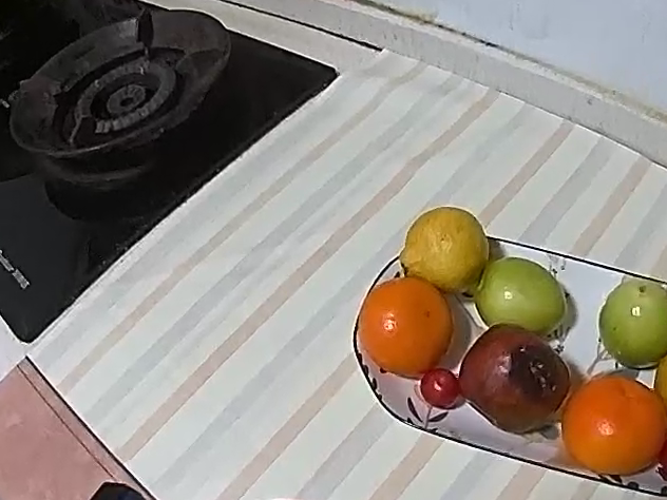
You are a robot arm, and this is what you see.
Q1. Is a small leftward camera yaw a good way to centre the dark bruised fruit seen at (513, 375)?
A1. no

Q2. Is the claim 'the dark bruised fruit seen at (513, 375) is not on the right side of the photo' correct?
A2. no

